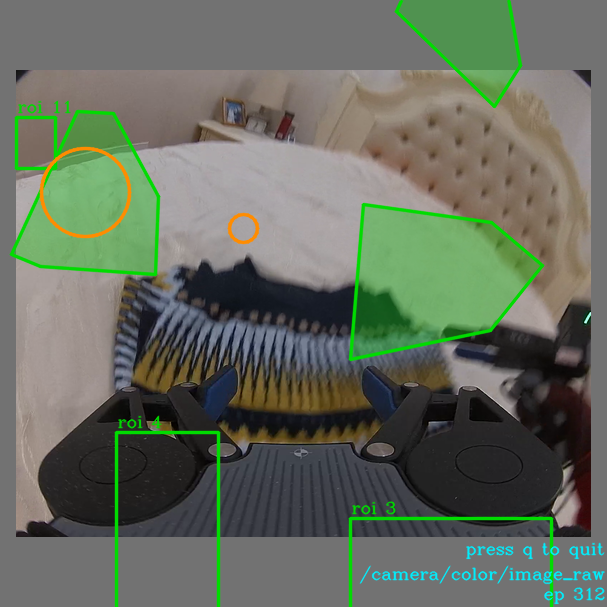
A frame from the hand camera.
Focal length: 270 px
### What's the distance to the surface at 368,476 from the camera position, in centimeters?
around 5.1 centimeters

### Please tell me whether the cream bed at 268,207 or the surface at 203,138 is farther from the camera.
the surface at 203,138

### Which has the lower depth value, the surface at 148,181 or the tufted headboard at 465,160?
the surface at 148,181

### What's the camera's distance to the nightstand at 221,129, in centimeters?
around 104.8 centimeters

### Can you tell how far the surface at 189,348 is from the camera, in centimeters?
around 21.6 centimeters

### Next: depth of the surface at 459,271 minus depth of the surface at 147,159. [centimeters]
around 31.8 centimeters

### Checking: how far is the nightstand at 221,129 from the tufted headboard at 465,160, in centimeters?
around 116.5 centimeters

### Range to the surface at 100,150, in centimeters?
around 71.0 centimeters

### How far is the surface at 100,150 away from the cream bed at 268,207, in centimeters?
around 93.6 centimeters

